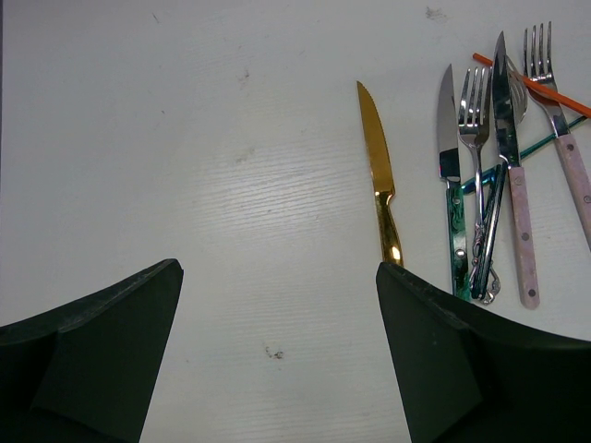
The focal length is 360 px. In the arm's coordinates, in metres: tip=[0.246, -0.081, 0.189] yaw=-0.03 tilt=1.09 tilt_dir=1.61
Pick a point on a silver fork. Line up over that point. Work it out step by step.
Silver fork: pixel (476, 120)
Where the gripper would land: (310, 287)
Gap right in the picture ≈ 0.151 m
Gap up in the picture ≈ 0.147 m
Picture right, in the arm's axes = (cos(yaw), sin(yaw)) = (cos(-0.03), sin(-0.03)) = (1.000, -0.030)
Picture up, in the arm's axes = (-sin(yaw), cos(yaw)) = (0.030, 1.000)
Move = gap right × picture right + gap up × picture up = 0.151 × (1.000, -0.030) + 0.147 × (0.030, 1.000) = (0.155, 0.142) m
Target = tip + move = (0.246, -0.081) + (0.155, 0.142) = (0.401, 0.061) m
Length of the move = √(0.155² + 0.142²) = 0.210 m
Already lined up (within 0.02 m)? 0.210 ≥ 0.02, so no
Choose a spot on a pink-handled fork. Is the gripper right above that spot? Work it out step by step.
Pink-handled fork: pixel (563, 138)
Where the gripper would land: (310, 287)
Gap right in the picture ≈ 0.217 m
Gap up in the picture ≈ 0.124 m
Picture right, in the arm's axes = (cos(yaw), sin(yaw)) = (cos(-0.03), sin(-0.03)) = (1.000, -0.030)
Picture up, in the arm's axes = (-sin(yaw), cos(yaw)) = (0.030, 1.000)
Move = gap right × picture right + gap up × picture up = 0.217 × (1.000, -0.030) + 0.124 × (0.030, 1.000) = (0.221, 0.117) m
Target = tip + move = (0.246, -0.081) + (0.221, 0.117) = (0.467, 0.036) m
Length of the move = √(0.221² + 0.117²) = 0.250 m
Lined up (within 0.02 m)? 0.250 ≥ 0.02, so no
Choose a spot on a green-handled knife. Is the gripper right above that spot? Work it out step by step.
Green-handled knife: pixel (451, 166)
Where the gripper would land: (310, 287)
Gap right in the picture ≈ 0.125 m
Gap up in the picture ≈ 0.105 m
Picture right, in the arm's axes = (cos(yaw), sin(yaw)) = (cos(-0.03), sin(-0.03)) = (1.000, -0.030)
Picture up, in the arm's axes = (-sin(yaw), cos(yaw)) = (0.030, 1.000)
Move = gap right × picture right + gap up × picture up = 0.125 × (1.000, -0.030) + 0.105 × (0.030, 1.000) = (0.128, 0.101) m
Target = tip + move = (0.246, -0.081) + (0.128, 0.101) = (0.374, 0.020) m
Length of the move = √(0.128² + 0.101²) = 0.163 m
Lined up (within 0.02 m)? 0.163 ≥ 0.02, so no
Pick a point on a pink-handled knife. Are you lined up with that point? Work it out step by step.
Pink-handled knife: pixel (512, 185)
Where the gripper would land: (310, 287)
Gap right in the picture ≈ 0.170 m
Gap up in the picture ≈ 0.082 m
Picture right, in the arm's axes = (cos(yaw), sin(yaw)) = (cos(-0.03), sin(-0.03)) = (1.000, -0.030)
Picture up, in the arm's axes = (-sin(yaw), cos(yaw)) = (0.030, 1.000)
Move = gap right × picture right + gap up × picture up = 0.170 × (1.000, -0.030) + 0.082 × (0.030, 1.000) = (0.172, 0.077) m
Target = tip + move = (0.246, -0.081) + (0.172, 0.077) = (0.418, -0.004) m
Length of the move = √(0.172² + 0.077²) = 0.188 m
Lined up (within 0.02 m)? 0.188 ≥ 0.02, so no
